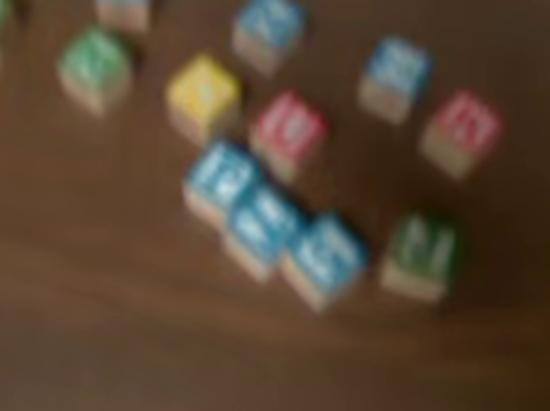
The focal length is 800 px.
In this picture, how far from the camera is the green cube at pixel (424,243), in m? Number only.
0.401
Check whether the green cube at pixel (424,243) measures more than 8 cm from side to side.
no
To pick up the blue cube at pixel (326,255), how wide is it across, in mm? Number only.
39
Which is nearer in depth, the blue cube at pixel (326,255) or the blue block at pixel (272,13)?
blue cube
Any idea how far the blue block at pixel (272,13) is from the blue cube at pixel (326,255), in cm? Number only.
15.0
